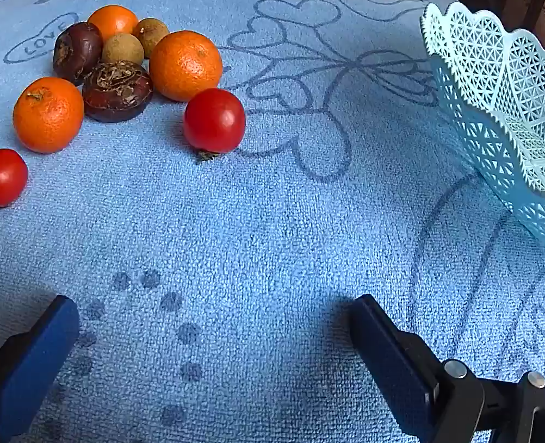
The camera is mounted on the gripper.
Guess how far the point at [242, 169] is from the lens. [centimeters] Round it. Answer in JSON.
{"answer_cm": 15}
Need depth of the blue tablecloth at [215, 230] from the camera. [centimeters] Round it. Answer in JSON.
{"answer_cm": 13}
Has the point at [6, 18] got more than 50 cm of space between it and the camera? Answer in JSON.
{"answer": false}
Q: distance between the blue tablecloth at [215, 230] and the point at [242, 169] (centimeters)? Round it. Answer in JSON.
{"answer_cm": 3}
What's the straight distance from the point at [6, 18] over to the point at [25, 386] (centimeters)? Round it. Answer in JSON.
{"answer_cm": 39}
how far away is the point at [286, 405] from the camera in this shot
[centimeters] Round it. Answer in JSON.
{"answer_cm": 9}
Which of these is closer to the viewer: the point at [25, 386] or the point at [140, 352]? Answer in JSON.
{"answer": "point at [25, 386]"}
So how far is the point at [16, 356] from the point at [140, 352] (centimeters)? Round it. Answer in JSON.
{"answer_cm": 4}
